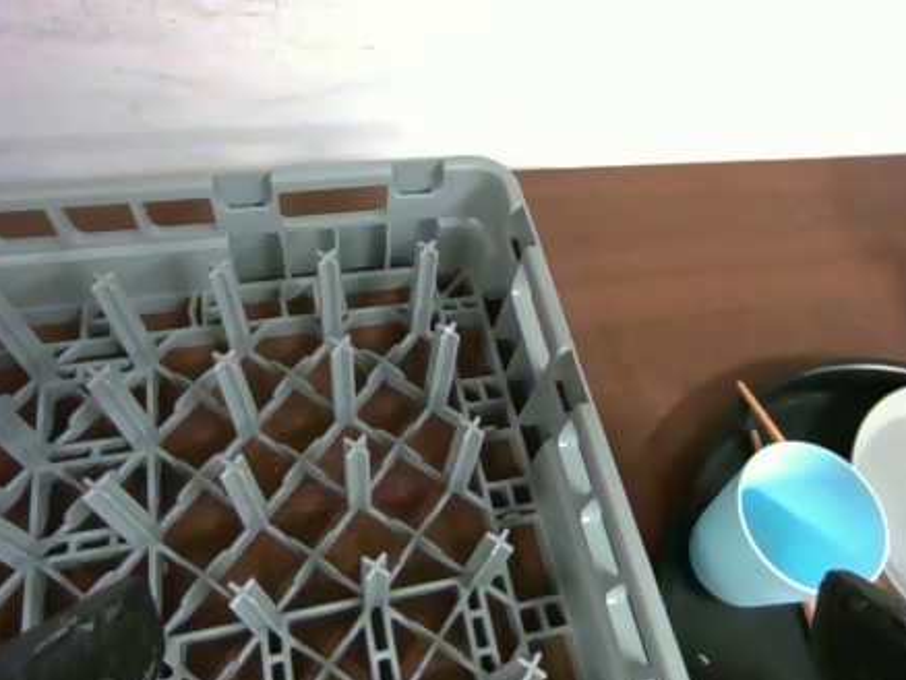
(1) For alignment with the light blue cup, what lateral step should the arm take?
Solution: 15.6 cm right.
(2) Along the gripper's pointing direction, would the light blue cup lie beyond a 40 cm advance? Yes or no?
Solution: no
